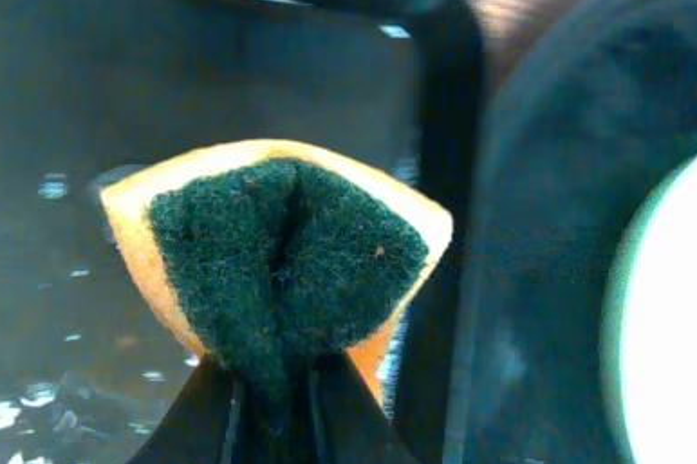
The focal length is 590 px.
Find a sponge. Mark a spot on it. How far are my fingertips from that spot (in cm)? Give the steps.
Where the fingertips would meet: pixel (268, 354), depth ≈ 9.5 cm
Sponge: pixel (282, 244), depth ≈ 9.6 cm
Forward = object depth - fingertip depth = 9.6 - 9.5 = 0.1 cm
Right of the fingertips ≈ 0.2 cm
Down from the fingertips ≈ -1.8 cm
Total distance = √(forward² + right² + down²) = √(0.1² + 0.2² + (-1.8)²) = 1.8 cm
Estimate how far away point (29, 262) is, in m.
0.173
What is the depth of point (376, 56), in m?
0.208
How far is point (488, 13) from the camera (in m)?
0.227
